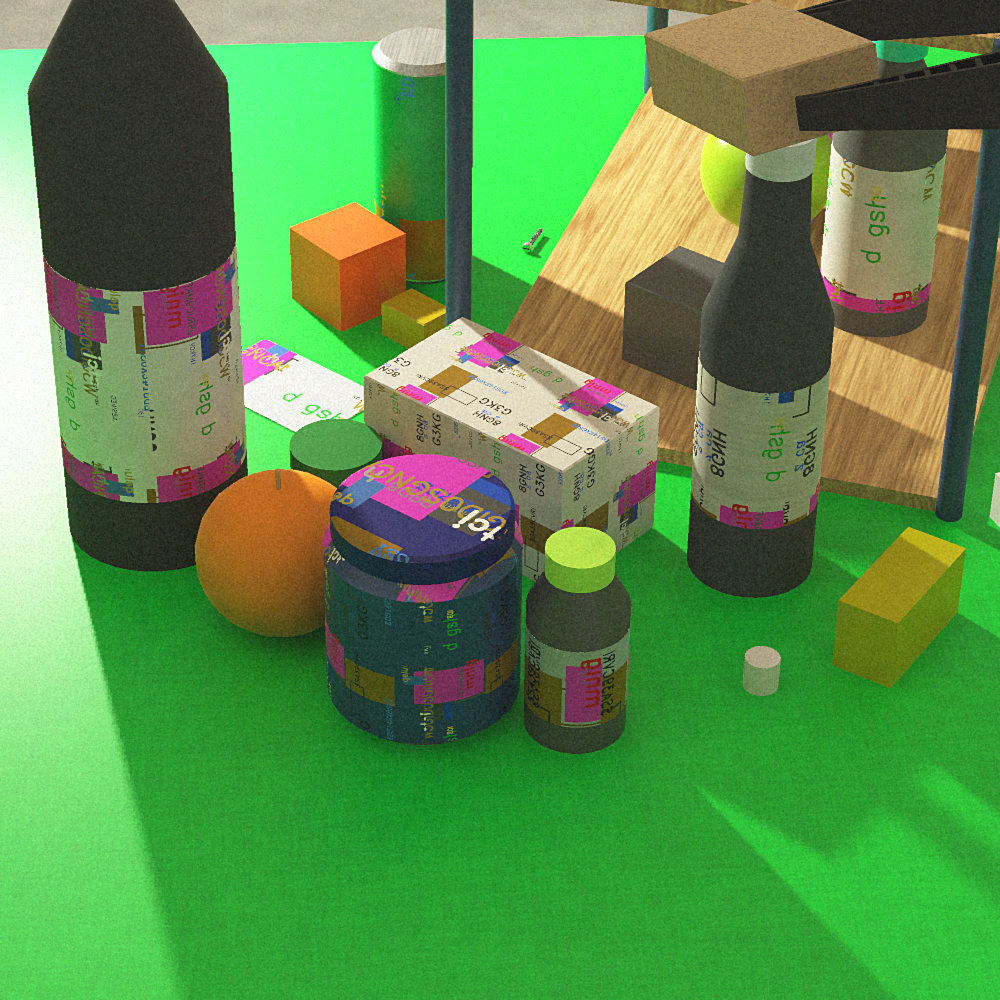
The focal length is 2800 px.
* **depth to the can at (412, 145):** 4.9 ft
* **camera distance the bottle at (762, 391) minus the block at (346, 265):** -0.8 ft
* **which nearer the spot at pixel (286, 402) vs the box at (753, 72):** the box at (753, 72)
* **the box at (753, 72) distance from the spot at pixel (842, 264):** 1.8 ft
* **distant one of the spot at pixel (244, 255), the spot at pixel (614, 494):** the spot at pixel (244, 255)
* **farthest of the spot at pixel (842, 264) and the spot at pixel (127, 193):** the spot at pixel (842, 264)
